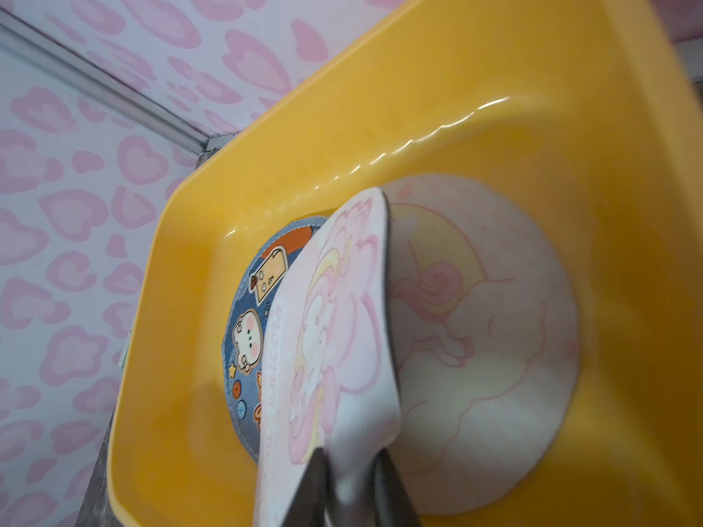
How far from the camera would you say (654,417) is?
102mm

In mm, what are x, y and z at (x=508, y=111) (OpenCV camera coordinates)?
(85, -77, 162)

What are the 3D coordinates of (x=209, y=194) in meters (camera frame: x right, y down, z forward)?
(-0.133, -0.061, 0.275)

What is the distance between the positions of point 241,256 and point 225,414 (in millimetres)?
139

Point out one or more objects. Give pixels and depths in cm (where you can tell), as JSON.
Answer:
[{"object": "pale coaster", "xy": [476, 342], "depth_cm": 14.4}, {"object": "pink unicorn coaster", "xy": [331, 342]}, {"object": "blue toast coaster", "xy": [254, 310], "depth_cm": 25.9}, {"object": "yellow storage box", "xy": [385, 91], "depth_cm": 17.3}]

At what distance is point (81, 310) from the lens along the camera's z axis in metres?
0.457

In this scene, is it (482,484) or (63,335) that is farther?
(63,335)

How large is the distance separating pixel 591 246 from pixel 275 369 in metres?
0.183

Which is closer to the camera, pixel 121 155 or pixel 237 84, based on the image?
pixel 237 84

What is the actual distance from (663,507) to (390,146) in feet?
0.647

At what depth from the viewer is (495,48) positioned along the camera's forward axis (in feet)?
0.470

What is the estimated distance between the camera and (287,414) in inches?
6.23

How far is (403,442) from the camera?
0.153 m

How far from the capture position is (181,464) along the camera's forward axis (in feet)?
0.802

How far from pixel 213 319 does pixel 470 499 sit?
263mm

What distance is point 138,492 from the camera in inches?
8.35

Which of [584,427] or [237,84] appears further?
[237,84]

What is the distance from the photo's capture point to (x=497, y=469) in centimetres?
12.8
